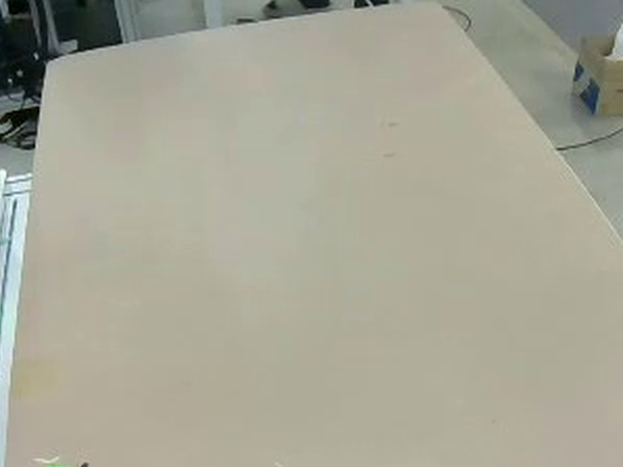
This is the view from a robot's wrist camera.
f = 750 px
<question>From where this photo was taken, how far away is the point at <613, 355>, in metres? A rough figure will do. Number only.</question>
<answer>0.61</answer>
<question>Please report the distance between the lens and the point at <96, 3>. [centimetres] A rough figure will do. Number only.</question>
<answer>284</answer>
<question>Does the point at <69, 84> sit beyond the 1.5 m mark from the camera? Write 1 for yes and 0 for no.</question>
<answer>0</answer>
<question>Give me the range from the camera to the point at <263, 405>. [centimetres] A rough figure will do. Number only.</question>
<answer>59</answer>
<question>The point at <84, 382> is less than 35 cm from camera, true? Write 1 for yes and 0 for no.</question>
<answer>0</answer>
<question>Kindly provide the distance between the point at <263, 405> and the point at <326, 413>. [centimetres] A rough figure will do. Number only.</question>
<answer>5</answer>
